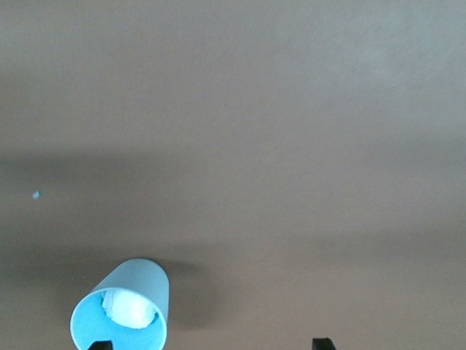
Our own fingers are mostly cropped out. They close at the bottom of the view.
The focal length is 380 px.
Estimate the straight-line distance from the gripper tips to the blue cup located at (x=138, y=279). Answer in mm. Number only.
173
